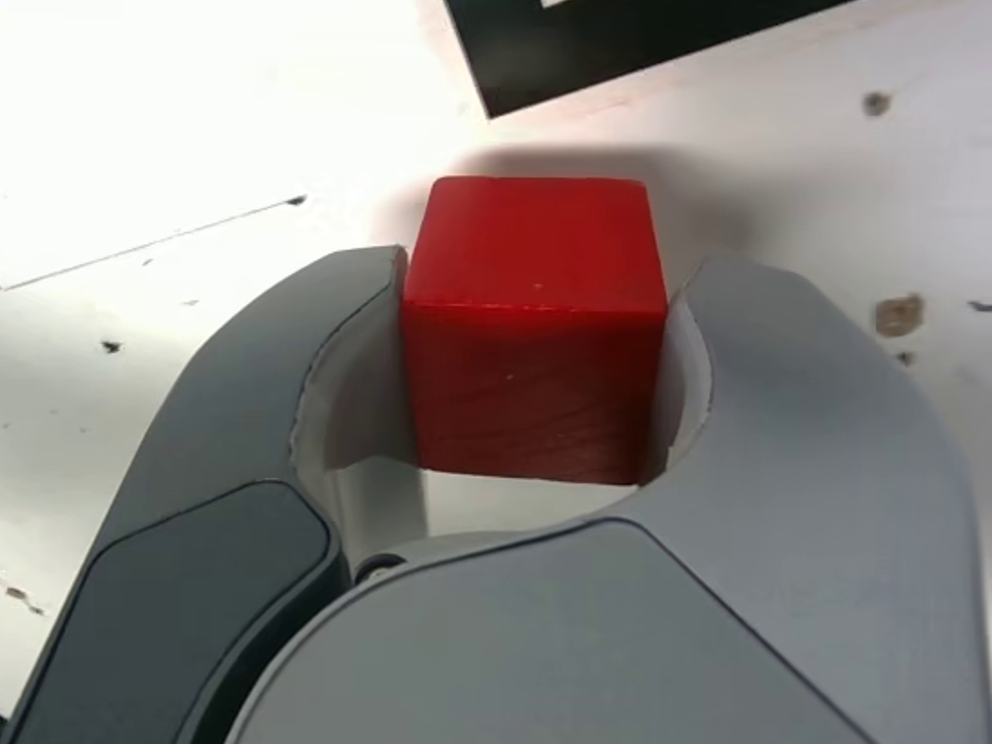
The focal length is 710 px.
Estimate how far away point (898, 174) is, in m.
0.145
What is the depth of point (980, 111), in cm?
13.5
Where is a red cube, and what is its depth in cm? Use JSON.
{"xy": [534, 295], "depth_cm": 10.6}
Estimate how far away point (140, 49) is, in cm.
15.9
